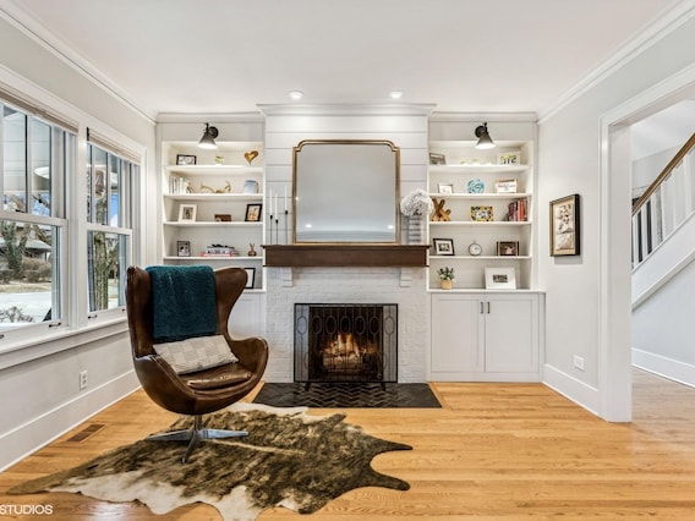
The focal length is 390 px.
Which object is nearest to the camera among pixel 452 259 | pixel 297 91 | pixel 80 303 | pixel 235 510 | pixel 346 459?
pixel 235 510

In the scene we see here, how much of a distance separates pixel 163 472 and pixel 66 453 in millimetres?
736

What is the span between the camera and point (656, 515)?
1856 mm

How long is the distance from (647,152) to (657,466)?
16.0 feet

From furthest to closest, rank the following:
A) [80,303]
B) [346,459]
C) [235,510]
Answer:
[80,303] → [346,459] → [235,510]

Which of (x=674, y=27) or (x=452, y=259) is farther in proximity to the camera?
(x=452, y=259)

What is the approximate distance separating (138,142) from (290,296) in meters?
2.08

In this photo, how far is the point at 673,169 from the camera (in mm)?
4305

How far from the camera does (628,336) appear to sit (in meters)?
2.95

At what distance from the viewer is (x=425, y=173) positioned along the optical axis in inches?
153

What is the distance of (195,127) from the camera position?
4.08m

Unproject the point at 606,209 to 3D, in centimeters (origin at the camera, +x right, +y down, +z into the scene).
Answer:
(196, -38, 299)

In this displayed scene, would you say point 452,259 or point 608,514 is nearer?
point 608,514

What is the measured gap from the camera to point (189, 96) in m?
3.59

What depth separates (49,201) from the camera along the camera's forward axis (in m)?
2.72

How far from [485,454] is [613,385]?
1281mm

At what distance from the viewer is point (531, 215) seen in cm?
406

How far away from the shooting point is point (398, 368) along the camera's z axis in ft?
12.6

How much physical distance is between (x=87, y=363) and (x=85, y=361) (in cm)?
4

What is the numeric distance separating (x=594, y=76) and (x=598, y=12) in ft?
2.88

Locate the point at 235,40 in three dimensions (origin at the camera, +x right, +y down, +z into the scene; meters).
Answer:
(-0.77, -1.51, 2.68)

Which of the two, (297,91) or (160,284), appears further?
(297,91)

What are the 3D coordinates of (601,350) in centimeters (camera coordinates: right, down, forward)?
(196, 69, 305)
